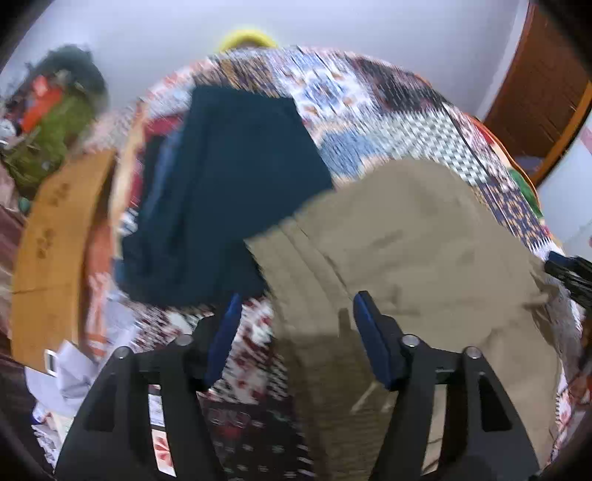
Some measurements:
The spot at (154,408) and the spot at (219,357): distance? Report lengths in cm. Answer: About 19.5 centimetres
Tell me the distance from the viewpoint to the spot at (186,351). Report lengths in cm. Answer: About 6.5 centimetres
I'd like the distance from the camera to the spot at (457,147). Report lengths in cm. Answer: About 35.4 centimetres
